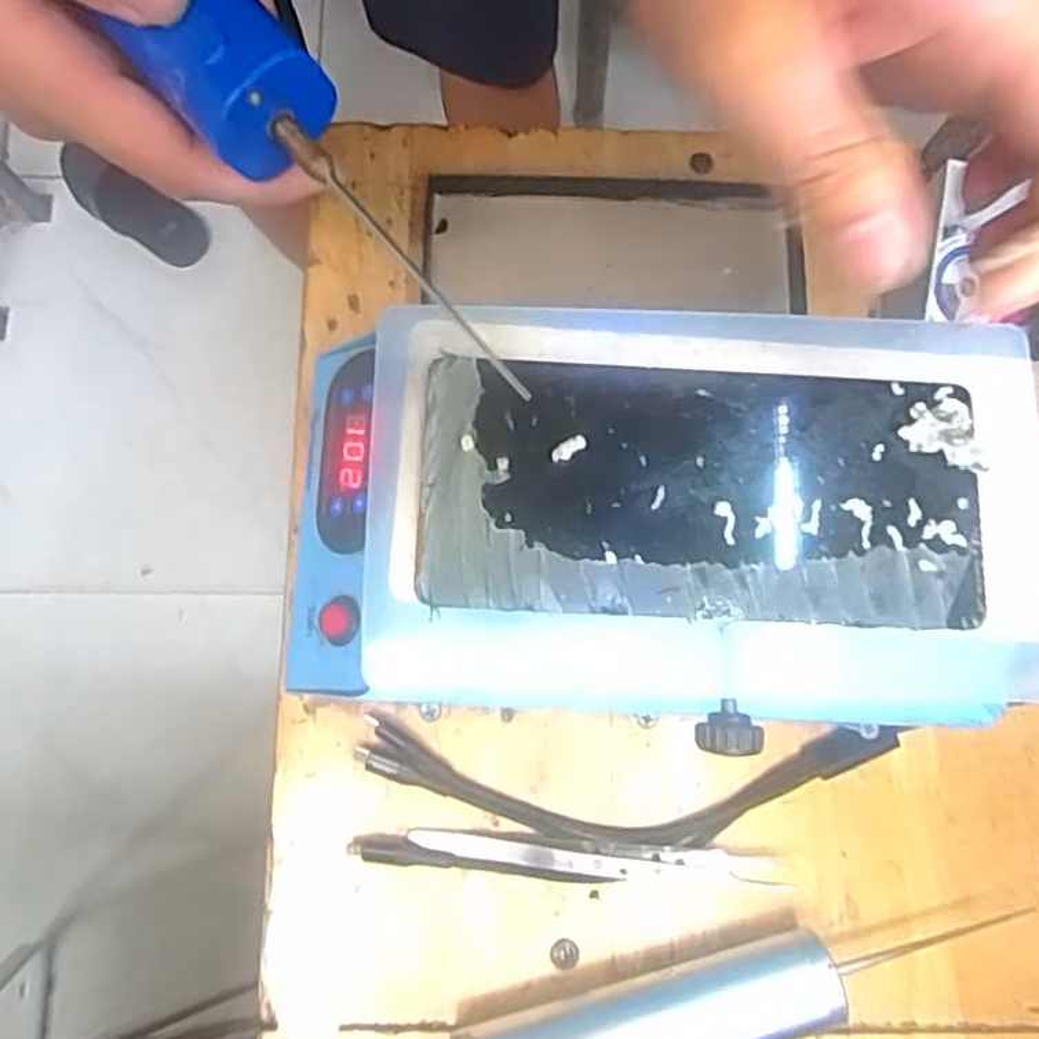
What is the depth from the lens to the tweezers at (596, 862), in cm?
31.8
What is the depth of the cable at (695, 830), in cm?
32.2
